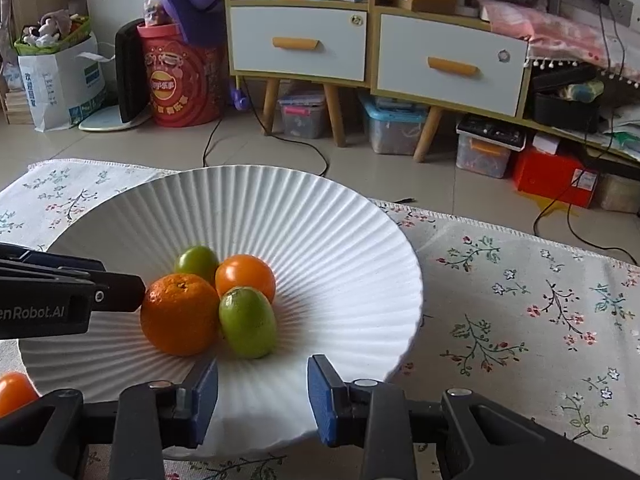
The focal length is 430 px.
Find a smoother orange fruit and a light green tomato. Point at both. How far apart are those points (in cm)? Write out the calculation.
Smoother orange fruit: pixel (180, 304), depth ≈ 19.7 cm
Light green tomato: pixel (247, 317), depth ≈ 19.5 cm
Offset in the image plane ≈ 3.2 cm
Depth offset = 19.7 - 19.5 = 0.2 cm
Distance = sqrt(offset in the image plane^2 + depth offset^2) = sqrt(3.2^2 + 0.2^2) = 3.2 cm
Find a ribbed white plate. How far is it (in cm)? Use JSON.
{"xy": [343, 265], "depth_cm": 23.3}
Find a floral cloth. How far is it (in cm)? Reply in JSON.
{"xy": [602, 348], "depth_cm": 20.2}
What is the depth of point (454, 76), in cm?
86.1
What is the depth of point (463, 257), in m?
0.269
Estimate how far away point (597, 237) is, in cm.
79.5
